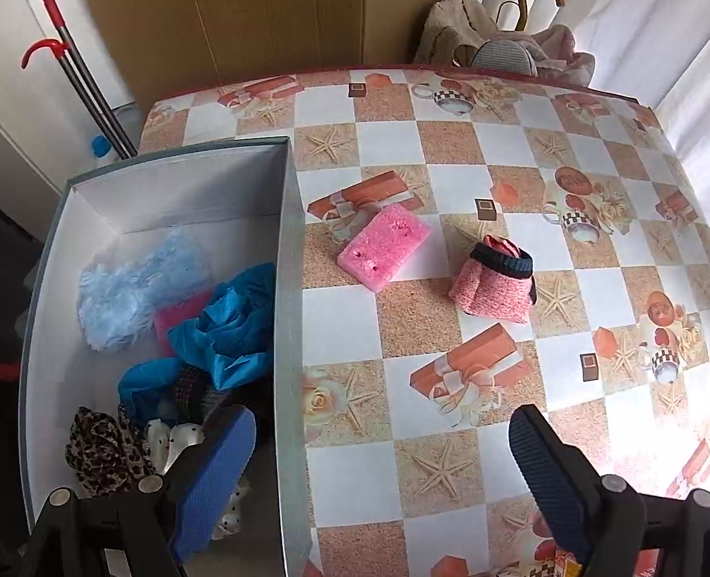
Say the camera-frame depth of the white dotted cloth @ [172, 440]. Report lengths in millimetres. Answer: 183
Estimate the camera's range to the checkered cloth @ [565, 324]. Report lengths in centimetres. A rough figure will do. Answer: 28
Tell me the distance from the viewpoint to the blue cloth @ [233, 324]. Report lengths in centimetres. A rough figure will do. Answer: 20
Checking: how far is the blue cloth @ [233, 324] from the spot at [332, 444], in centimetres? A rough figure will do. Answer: 12
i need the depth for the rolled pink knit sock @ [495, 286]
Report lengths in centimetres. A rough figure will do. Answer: 26
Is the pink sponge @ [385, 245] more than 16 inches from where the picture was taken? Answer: no
